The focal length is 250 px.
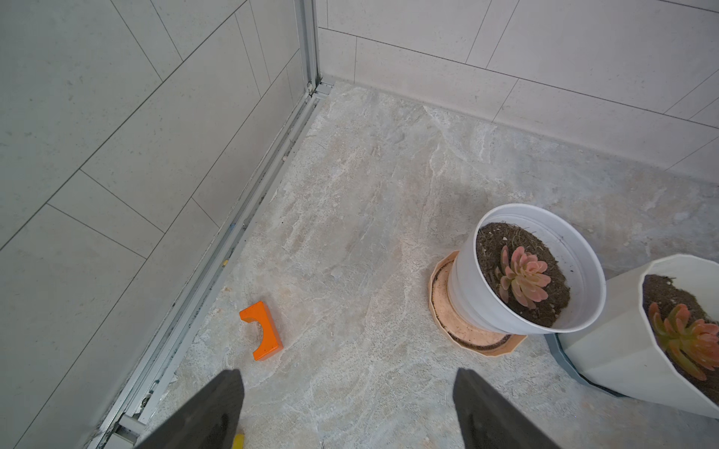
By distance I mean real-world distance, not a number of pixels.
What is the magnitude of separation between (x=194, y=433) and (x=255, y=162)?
454 mm

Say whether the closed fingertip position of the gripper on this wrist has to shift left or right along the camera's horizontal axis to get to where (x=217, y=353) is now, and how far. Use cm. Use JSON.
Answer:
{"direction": "left", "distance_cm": 16.6}

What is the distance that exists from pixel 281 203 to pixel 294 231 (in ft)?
0.178

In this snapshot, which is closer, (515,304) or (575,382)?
(515,304)

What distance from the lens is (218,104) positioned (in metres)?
0.347

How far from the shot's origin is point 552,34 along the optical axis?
0.388 meters

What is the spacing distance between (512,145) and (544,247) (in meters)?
0.269

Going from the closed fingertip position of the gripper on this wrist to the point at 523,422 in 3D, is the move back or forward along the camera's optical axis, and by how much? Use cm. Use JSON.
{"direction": "back", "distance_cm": 3.1}

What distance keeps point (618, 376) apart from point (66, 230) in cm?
55.3

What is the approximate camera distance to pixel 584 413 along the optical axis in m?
0.305

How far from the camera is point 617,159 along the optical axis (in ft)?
1.561

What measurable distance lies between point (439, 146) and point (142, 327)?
1.773 ft

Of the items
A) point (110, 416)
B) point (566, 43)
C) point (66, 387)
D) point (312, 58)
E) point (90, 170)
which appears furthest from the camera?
point (312, 58)

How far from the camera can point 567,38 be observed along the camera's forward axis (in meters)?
0.386

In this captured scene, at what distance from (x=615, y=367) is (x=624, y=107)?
16.96 inches

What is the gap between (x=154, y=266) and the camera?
326 millimetres

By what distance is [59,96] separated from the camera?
19.3 centimetres

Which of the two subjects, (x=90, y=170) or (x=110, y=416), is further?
(x=110, y=416)

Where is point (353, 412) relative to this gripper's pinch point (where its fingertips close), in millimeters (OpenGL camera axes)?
(5, -145, -201)

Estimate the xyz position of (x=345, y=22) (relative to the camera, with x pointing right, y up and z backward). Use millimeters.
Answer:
(-7, 373, -467)

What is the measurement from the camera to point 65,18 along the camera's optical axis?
0.184 meters

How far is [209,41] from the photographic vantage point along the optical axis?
11.94 inches

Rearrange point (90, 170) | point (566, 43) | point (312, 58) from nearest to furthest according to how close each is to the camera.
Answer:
point (90, 170)
point (566, 43)
point (312, 58)

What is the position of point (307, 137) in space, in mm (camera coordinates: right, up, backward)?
(-80, 173, -473)

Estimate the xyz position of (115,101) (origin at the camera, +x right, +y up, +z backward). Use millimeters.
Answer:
(-214, 116, -230)

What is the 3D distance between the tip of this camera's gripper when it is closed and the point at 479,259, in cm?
24.1

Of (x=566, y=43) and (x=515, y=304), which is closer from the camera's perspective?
(x=515, y=304)
